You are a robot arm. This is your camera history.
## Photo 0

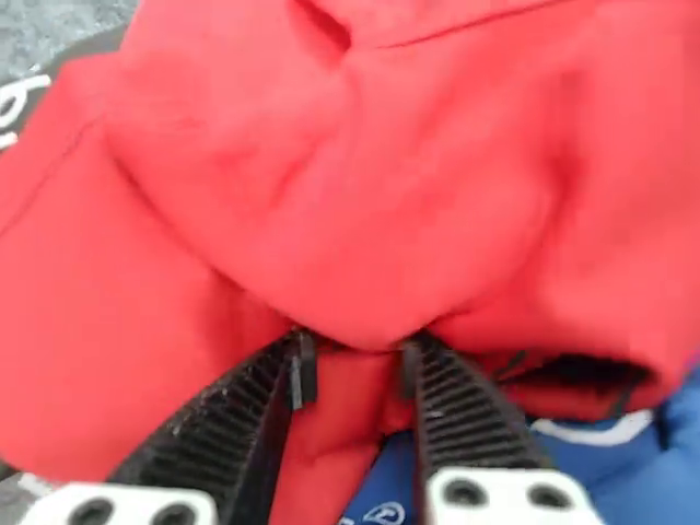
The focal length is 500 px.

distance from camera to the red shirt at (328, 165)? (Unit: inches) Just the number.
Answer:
4.3
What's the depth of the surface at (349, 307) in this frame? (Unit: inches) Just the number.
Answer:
4.5
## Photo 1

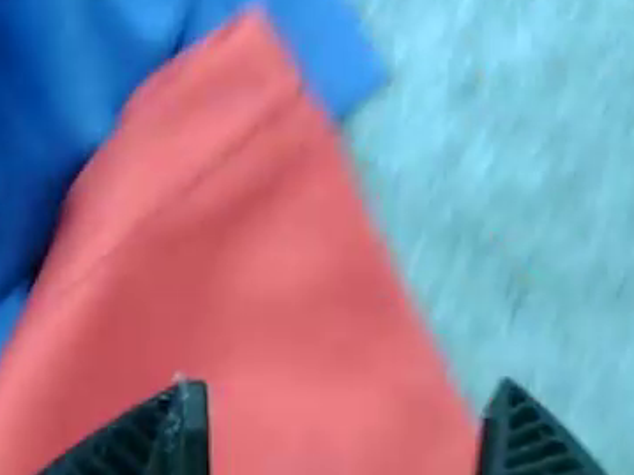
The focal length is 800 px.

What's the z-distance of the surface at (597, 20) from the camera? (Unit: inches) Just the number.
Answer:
7.2
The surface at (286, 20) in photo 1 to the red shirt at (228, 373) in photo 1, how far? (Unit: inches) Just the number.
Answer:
3.2
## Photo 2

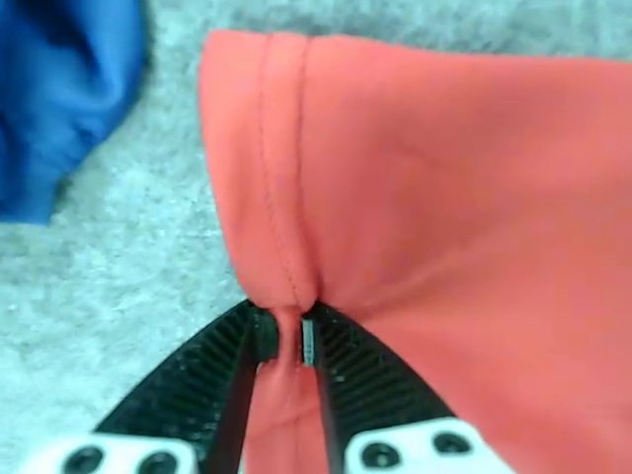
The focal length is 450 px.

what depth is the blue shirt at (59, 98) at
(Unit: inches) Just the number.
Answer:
3.0
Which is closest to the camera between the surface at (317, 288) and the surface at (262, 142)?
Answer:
surface at (262, 142)
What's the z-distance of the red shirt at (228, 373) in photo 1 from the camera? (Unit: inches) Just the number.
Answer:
7.4
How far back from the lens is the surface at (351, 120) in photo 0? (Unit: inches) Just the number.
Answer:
4.3
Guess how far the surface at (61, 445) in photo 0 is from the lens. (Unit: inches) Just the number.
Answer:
4.6
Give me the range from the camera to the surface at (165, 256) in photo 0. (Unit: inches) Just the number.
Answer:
4.5
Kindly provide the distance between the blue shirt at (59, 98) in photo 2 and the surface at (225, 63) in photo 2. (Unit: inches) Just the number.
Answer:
1.1
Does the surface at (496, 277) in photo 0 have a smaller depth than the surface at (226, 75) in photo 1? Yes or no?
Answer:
yes
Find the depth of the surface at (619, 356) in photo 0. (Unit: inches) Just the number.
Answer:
4.3
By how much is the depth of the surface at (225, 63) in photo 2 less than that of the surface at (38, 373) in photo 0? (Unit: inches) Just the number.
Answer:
1.3
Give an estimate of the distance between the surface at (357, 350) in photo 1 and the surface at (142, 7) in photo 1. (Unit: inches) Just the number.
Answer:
3.6
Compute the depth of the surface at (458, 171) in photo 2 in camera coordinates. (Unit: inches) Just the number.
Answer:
3.7
